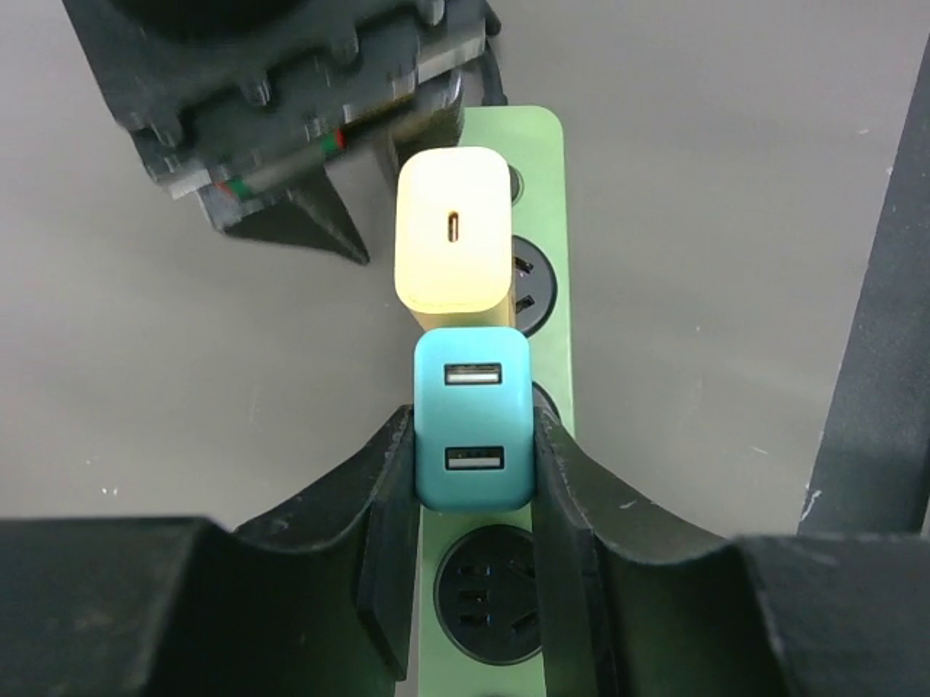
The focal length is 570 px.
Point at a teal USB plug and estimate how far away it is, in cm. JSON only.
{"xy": [472, 373], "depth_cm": 13.4}
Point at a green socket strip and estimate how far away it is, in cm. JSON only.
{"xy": [525, 134], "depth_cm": 18.9}
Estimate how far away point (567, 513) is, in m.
0.086
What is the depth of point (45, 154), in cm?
27.4
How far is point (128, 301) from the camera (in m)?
0.244
